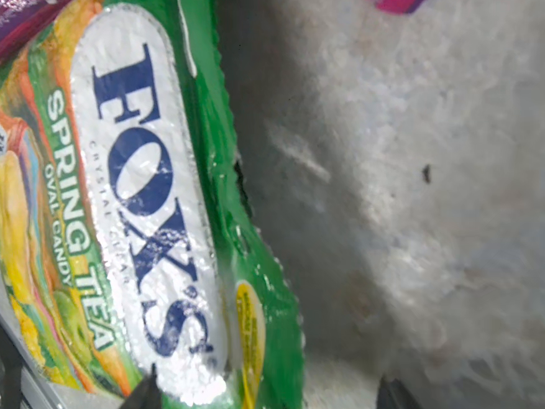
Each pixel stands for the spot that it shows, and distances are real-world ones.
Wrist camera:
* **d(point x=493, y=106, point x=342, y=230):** 0.04 m
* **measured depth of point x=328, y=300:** 0.11 m
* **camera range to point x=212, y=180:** 0.10 m
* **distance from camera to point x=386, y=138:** 0.09 m
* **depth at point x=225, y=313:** 0.10 m
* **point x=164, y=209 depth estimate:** 0.10 m
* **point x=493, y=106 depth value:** 0.08 m
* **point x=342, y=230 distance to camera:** 0.10 m
